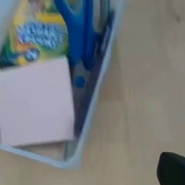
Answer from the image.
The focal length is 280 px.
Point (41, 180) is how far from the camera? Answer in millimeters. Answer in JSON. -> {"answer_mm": 260}
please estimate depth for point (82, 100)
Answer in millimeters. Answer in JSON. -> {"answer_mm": 280}
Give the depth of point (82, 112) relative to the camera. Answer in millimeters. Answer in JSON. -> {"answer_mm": 276}
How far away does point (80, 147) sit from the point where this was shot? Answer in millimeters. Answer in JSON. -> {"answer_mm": 270}
